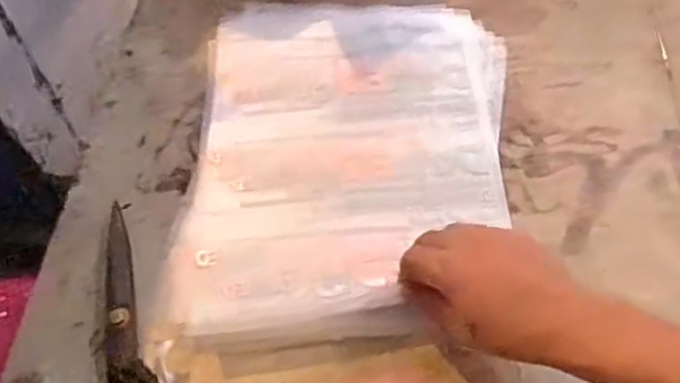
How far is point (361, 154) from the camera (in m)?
0.620
